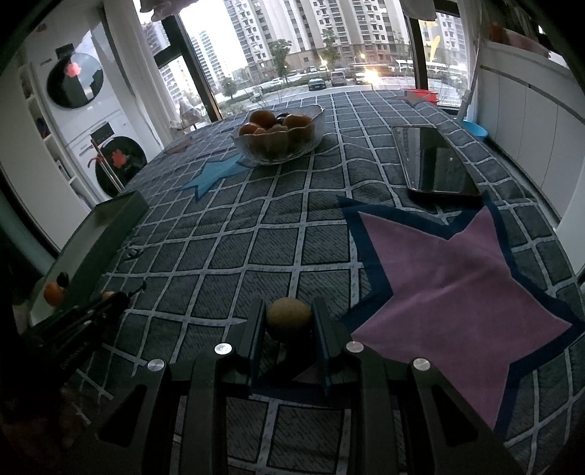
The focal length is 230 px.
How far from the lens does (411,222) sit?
14.6 centimetres

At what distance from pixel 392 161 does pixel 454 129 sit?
0.16m

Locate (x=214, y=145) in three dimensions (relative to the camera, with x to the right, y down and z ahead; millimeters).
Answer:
(-150, -217, 416)

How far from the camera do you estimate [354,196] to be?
0.616ft

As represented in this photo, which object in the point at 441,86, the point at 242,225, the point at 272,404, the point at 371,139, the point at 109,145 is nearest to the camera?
the point at 272,404

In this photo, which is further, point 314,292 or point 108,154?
point 108,154

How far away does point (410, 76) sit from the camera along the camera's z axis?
1289 mm

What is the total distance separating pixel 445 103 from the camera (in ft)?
4.07

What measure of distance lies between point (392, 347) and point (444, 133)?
311 millimetres

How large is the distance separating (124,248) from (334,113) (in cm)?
42.5

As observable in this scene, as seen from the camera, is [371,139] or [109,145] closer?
[371,139]

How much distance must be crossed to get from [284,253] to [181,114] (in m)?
1.76

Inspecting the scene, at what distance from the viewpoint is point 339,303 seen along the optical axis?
0.13 metres

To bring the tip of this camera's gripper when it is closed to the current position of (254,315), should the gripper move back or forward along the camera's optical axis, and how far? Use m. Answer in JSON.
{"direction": "back", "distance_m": 0.028}

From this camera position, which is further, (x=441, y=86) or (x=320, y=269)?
(x=441, y=86)

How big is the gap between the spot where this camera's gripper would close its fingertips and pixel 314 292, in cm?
2.1

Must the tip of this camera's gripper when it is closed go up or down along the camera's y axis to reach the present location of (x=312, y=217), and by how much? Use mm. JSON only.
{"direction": "up", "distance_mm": 63}

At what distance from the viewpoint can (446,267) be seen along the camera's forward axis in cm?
11.8

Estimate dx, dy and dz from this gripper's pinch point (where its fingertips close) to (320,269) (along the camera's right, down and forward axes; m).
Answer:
(0.022, -0.023, 0.020)

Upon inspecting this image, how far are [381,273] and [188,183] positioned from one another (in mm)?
305

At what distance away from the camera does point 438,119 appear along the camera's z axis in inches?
10.27

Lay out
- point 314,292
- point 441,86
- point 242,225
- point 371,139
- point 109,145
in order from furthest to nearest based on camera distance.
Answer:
point 441,86 > point 109,145 > point 371,139 > point 242,225 > point 314,292

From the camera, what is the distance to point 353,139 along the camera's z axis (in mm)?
268

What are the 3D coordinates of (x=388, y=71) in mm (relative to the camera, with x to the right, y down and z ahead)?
(969, -1701, 1462)

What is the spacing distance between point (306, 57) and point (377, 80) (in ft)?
2.48

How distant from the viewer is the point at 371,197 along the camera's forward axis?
177 millimetres

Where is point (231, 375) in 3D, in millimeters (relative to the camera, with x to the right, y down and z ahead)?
(-19, 42, 66)
